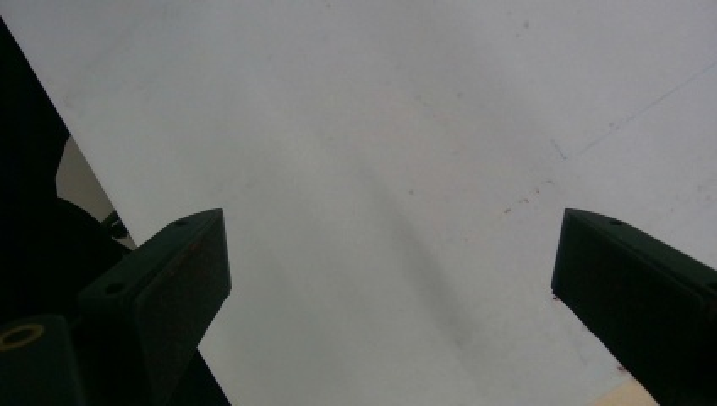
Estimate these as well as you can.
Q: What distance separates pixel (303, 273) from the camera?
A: about 8.8 inches
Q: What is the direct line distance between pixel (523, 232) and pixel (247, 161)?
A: about 6.7 inches
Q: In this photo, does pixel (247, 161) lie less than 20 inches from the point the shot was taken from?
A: yes
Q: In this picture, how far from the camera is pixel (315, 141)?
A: about 8.9 inches
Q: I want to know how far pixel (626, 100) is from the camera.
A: about 8.3 inches
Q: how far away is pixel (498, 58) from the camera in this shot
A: about 8.6 inches
